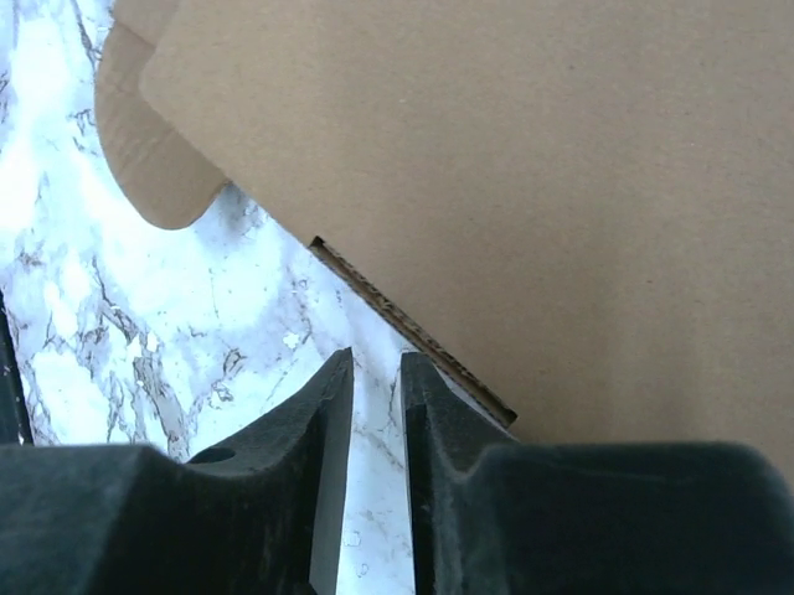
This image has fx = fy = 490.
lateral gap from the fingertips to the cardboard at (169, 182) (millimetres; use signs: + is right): -69
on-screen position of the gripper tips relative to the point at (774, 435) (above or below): above
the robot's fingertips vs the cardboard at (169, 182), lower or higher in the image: lower
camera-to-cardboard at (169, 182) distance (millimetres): 162
